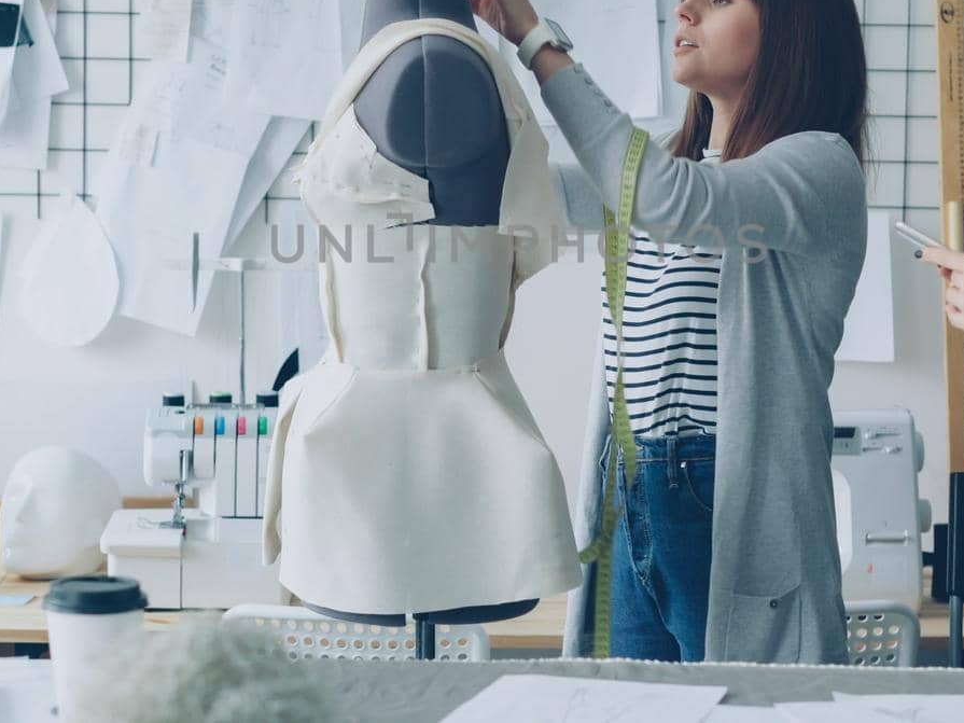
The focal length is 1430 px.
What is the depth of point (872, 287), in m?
2.859
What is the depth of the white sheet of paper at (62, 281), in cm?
281.4
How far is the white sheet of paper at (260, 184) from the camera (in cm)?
284.2
